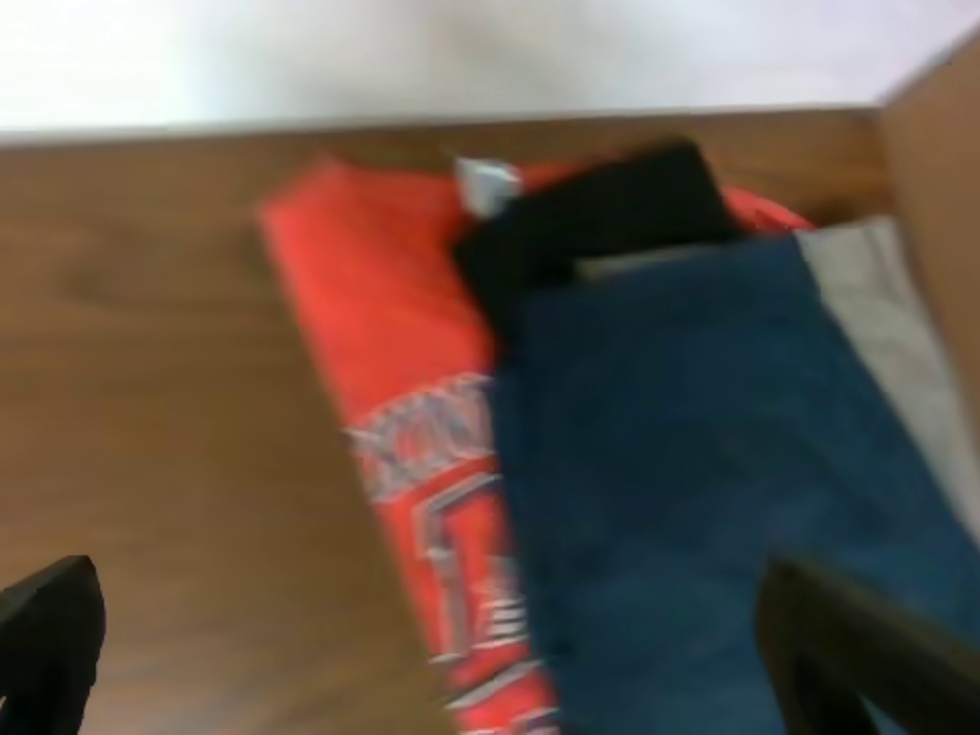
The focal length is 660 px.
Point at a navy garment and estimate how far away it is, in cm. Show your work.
Location: (695, 450)
Edges: (514, 544), (919, 453)
Apparent span = √((919 − 514)² + (544 − 453)²) = 415 px
Real span ≈ 23.0 cm
Distance = focal length × real span / apparent span = 660 × 23.0 / 415 = 36.6 cm
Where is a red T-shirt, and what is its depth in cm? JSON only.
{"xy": [390, 348], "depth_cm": 37.7}
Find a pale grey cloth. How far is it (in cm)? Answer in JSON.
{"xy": [919, 388], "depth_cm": 38.9}
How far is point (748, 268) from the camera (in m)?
0.389
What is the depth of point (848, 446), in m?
0.361
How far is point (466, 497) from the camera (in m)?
0.366
